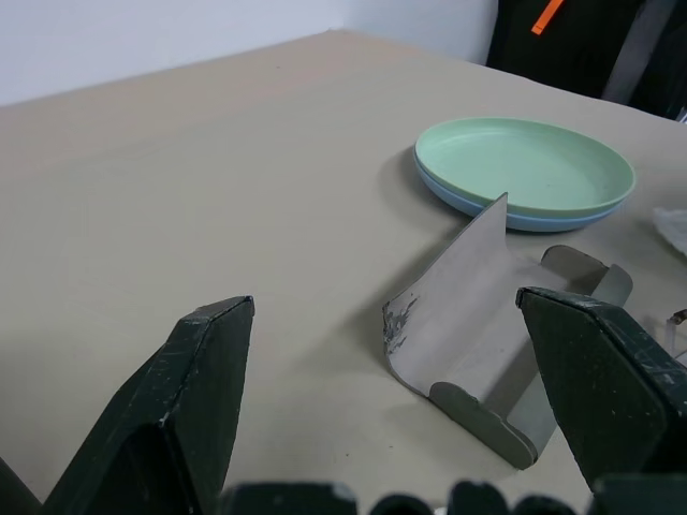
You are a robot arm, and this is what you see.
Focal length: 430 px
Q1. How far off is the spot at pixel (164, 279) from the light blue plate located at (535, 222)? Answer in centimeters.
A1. 27.0cm

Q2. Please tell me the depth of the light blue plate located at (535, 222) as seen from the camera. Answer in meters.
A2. 0.319m

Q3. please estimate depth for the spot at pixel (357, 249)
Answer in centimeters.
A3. 31.8cm

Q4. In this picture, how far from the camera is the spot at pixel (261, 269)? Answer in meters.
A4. 0.294m

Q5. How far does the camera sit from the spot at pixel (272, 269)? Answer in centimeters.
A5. 29.5cm

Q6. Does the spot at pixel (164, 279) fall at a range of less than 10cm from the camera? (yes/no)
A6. no

